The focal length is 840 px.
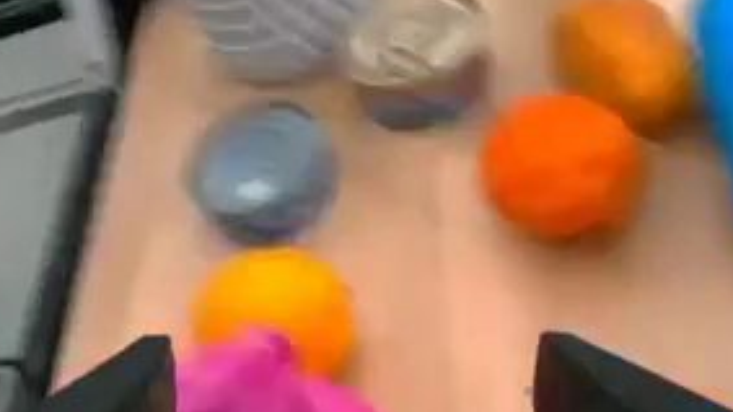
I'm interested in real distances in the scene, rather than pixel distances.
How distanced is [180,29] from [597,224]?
1.285ft

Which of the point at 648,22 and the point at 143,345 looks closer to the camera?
the point at 143,345

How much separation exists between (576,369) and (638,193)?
14.16 inches

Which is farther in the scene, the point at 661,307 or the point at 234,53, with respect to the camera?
the point at 234,53

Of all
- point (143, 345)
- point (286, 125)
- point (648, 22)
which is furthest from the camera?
point (286, 125)

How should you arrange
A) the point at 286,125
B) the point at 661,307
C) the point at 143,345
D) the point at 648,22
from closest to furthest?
1. the point at 143,345
2. the point at 661,307
3. the point at 648,22
4. the point at 286,125

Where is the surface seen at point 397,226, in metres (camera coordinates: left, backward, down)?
(-0.016, -0.471, 0.012)

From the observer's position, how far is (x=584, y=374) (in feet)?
0.31

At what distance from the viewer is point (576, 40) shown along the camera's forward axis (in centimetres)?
45.4

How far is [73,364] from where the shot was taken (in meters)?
0.48

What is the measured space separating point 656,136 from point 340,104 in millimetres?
192

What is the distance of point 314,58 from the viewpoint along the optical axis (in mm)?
554

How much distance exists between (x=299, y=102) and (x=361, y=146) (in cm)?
6.8

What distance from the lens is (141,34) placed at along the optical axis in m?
0.68

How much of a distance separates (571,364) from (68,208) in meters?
0.52

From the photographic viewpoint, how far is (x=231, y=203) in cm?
47.6

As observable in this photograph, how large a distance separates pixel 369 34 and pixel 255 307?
0.661 feet

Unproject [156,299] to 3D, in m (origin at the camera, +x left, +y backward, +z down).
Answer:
(0.127, -0.494, 0.056)

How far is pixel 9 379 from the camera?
0.48 metres

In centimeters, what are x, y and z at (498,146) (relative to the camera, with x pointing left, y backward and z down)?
(-6.1, -40.7, -2.8)

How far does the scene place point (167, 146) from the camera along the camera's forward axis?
1.891ft

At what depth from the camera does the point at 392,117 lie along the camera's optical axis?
50.3 cm

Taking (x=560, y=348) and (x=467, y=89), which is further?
(x=467, y=89)
